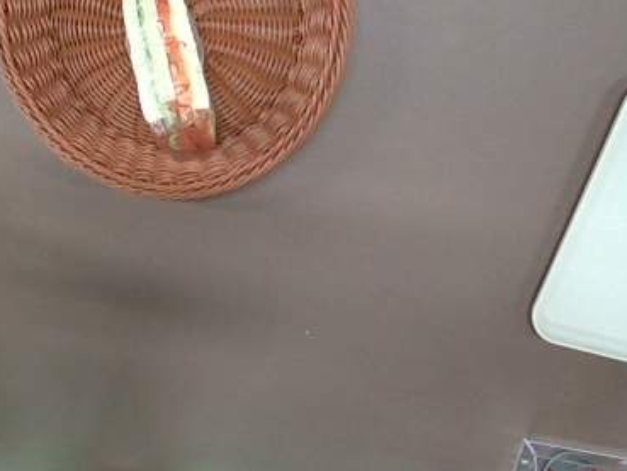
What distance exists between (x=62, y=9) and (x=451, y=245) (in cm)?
41.5

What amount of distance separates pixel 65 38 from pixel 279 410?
425mm

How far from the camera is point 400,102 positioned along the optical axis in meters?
0.611

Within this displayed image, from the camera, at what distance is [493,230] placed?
0.650 m

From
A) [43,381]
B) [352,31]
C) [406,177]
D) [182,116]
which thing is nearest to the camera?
[182,116]

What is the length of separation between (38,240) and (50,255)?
0.063 feet

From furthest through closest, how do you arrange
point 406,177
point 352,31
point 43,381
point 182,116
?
point 43,381 > point 406,177 > point 352,31 > point 182,116

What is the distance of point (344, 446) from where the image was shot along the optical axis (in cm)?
71.5

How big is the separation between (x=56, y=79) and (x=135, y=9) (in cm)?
10.6

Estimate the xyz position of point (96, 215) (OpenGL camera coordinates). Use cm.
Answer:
(-21.3, 2.0, -62.9)

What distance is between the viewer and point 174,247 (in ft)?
2.106

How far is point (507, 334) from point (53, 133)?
0.475 m

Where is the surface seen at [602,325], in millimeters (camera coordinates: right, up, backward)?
(284, -90, -679)

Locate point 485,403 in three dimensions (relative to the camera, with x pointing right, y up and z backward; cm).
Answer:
(17.9, -17.8, -70.5)

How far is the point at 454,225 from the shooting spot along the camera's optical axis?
647 millimetres

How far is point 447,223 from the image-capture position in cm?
64.6

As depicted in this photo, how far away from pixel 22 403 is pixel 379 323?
39.8 centimetres

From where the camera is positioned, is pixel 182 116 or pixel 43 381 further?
pixel 43 381

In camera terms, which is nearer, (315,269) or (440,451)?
(315,269)

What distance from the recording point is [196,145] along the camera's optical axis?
0.568 meters

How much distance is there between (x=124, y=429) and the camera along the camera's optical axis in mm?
701

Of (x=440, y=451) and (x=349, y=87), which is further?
(x=440, y=451)

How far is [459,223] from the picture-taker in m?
0.646
